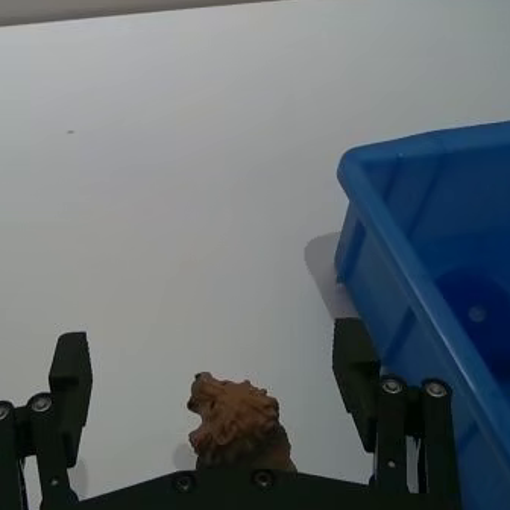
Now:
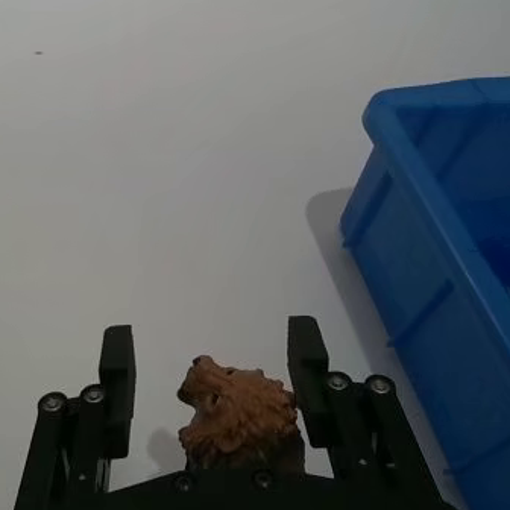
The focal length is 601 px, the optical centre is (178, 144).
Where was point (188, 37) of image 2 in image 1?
[198, 103]
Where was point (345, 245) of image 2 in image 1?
[338, 280]
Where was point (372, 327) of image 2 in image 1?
hidden
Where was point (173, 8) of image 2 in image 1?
[184, 78]
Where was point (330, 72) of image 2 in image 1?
[325, 126]
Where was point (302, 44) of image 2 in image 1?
[300, 102]
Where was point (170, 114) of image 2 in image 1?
[184, 174]
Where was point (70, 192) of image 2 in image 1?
[101, 247]
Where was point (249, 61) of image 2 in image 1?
[252, 121]
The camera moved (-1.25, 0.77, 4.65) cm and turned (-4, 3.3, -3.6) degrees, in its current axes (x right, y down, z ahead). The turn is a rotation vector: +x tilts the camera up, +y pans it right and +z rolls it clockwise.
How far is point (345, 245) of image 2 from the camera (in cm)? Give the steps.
Same point in image 1: (338, 280)
Lens distortion: small
Corrected for the turn = (338, 280) rotated by (4, -3.3, 3.6) degrees = (292, 243)
Parallax in x = 292 - 345 = -53 px
Pixels from centre = 292 - 178 = 114 px
Depth = (focal length × move right - pixels from centre × move ahead) / parallax = (601 × (-1.25) - 114 × 4.65) / (-53) = (-751.25 - 530.1) / (-53) = -1281.35 / (-53) = 24.2 cm
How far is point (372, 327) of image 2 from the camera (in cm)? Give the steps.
Same point in image 1: hidden, so can't triangulate
Depth ≈ 23.0 cm
